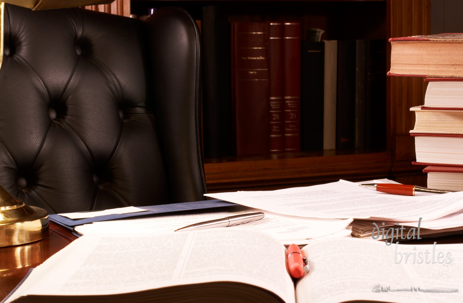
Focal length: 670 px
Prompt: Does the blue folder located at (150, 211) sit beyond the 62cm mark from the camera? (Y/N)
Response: Y

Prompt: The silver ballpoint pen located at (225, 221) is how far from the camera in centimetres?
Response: ~78.9cm

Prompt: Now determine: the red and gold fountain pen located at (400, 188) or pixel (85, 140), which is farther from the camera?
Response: pixel (85, 140)

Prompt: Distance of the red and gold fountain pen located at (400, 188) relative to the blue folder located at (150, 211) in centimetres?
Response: ~35.3cm

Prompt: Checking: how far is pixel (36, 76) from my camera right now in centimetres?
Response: ~110.2cm

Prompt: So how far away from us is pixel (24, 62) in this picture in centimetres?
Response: ~109.5cm

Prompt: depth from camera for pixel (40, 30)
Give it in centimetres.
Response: ~110.5cm

